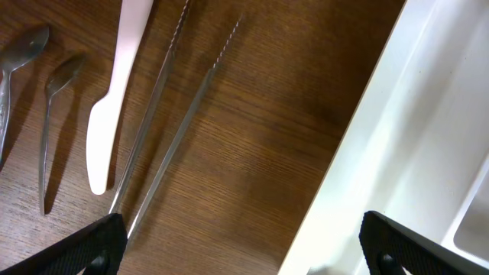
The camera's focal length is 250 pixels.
remaining stroke from the fingertips to the white plastic knife at x=99, y=138 (cm) ... 11
the white plastic knife at x=99, y=138 offset from gripper (L/R) (cm; count left as positive) ... 12
